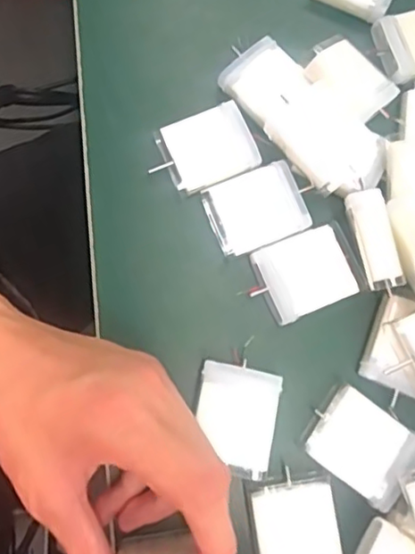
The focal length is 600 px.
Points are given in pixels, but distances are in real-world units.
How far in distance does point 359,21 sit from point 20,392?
28.8 centimetres

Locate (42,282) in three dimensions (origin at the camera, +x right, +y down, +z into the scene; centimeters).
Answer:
(-13.0, 0.3, 47.3)

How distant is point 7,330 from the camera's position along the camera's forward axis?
300 mm

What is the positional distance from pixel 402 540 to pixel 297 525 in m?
0.048

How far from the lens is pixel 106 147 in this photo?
34.2 centimetres

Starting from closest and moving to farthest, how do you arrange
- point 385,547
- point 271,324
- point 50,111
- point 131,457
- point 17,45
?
point 131,457 < point 385,547 < point 271,324 < point 50,111 < point 17,45

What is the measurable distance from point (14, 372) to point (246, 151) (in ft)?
0.545

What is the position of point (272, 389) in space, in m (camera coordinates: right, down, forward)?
(0.033, 0.055, 0.317)

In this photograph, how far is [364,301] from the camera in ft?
1.105

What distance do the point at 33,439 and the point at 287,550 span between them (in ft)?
0.443

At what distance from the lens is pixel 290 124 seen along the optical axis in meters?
0.324

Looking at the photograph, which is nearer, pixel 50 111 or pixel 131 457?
pixel 131 457

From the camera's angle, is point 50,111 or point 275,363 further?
point 50,111

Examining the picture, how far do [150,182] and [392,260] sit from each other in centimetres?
13.9

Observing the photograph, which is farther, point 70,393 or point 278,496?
point 278,496

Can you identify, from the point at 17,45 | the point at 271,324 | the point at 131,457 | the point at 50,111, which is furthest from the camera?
the point at 17,45

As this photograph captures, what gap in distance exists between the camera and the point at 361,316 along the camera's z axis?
0.338 meters

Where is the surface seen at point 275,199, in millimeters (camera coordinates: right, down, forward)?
(38, -44, 330)

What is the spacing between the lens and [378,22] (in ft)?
1.147

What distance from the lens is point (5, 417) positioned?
0.278 meters

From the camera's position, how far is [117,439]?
25.4cm

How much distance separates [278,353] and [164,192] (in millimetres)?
110

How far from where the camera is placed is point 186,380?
1.083ft
